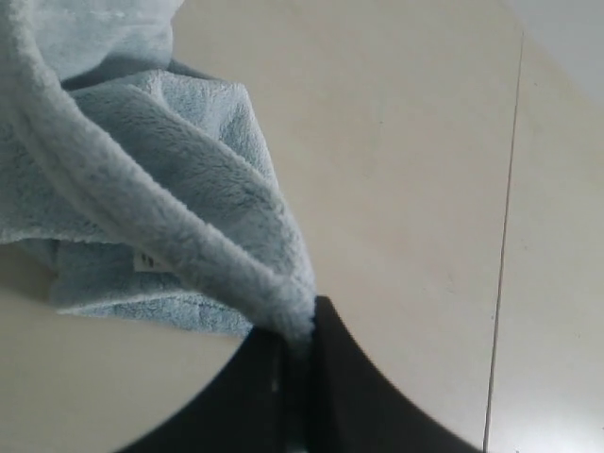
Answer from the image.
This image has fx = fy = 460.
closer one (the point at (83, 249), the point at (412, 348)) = the point at (83, 249)
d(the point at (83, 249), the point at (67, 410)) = 8.2 cm
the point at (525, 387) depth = 45.2 cm
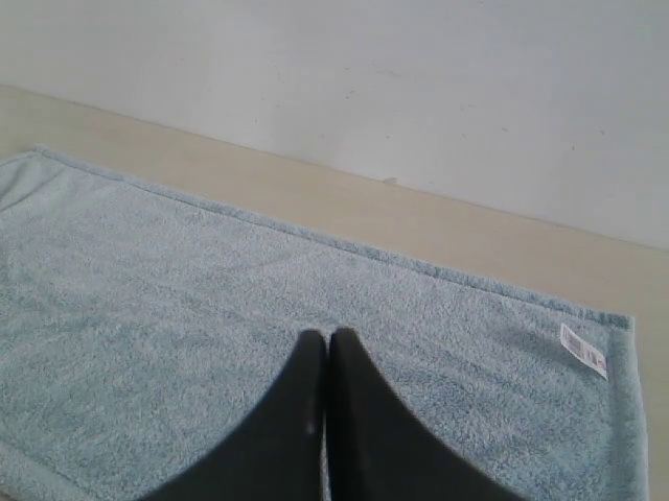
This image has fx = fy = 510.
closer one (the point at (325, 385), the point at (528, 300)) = the point at (325, 385)
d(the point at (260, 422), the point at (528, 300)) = 44.8 cm
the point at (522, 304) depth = 47.5 cm
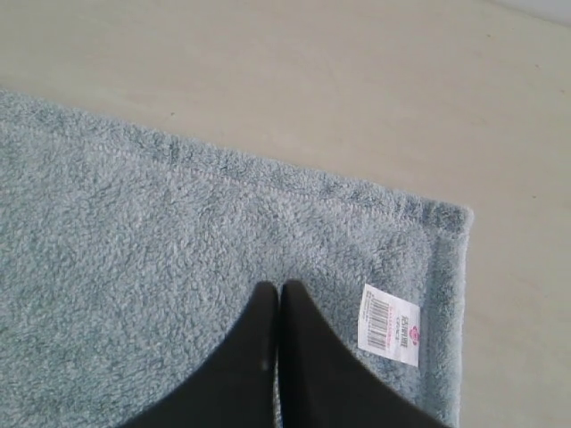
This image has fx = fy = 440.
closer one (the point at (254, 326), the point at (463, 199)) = the point at (254, 326)
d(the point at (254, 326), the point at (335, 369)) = 2.1 cm
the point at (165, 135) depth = 24.6 cm
